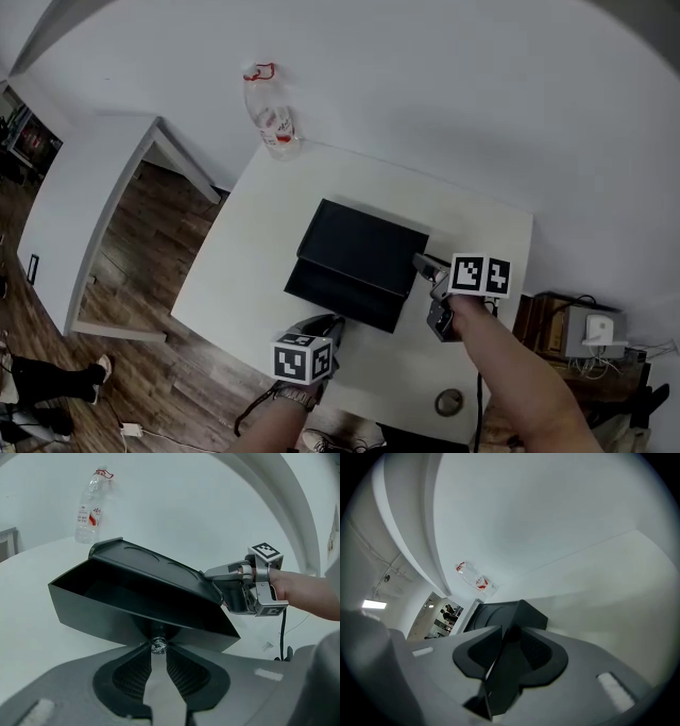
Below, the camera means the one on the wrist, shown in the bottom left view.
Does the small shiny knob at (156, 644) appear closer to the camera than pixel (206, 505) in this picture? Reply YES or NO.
YES
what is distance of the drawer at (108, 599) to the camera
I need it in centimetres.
Close to 14.2 cm.
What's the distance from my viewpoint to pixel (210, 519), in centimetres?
Looks like 38.3 cm.
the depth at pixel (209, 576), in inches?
Its depth is about 9.0 in.
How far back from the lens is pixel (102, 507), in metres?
0.281 m or so.
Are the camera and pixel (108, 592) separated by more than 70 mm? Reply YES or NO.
YES
